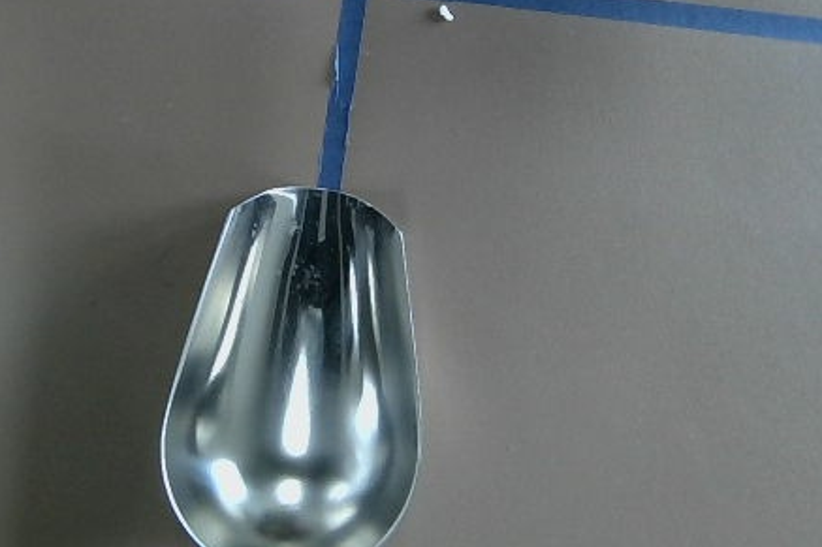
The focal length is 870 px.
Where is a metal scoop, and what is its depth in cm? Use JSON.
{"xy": [292, 414], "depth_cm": 33.5}
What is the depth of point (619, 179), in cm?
35.7
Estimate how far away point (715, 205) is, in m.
0.35
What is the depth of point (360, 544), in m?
0.32
